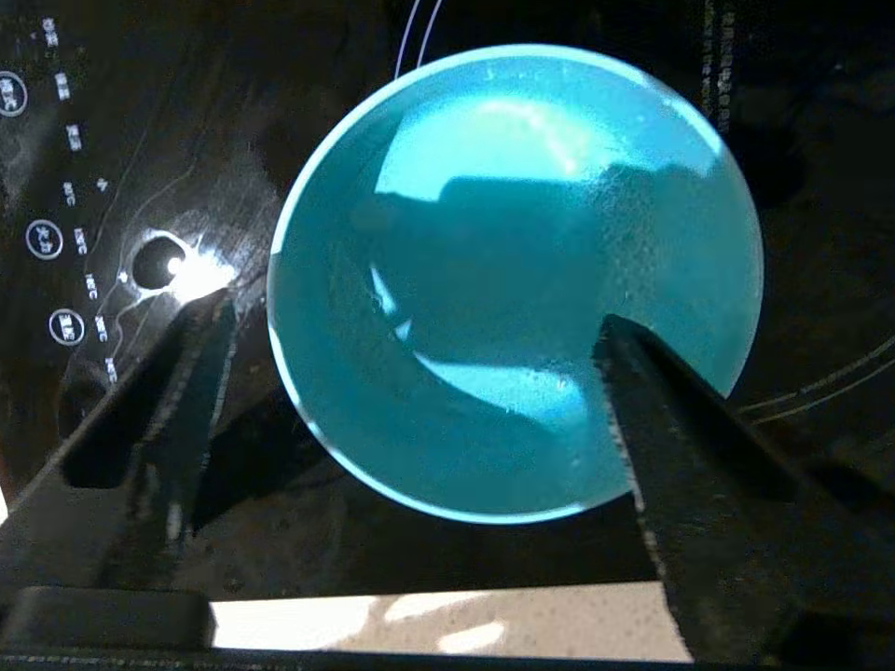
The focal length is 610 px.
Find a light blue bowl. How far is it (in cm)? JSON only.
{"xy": [520, 203], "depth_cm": 17.7}
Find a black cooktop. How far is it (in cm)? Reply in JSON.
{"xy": [110, 127], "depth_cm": 18.5}
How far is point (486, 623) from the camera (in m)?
0.237
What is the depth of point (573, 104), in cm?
15.7
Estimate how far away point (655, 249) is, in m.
0.168
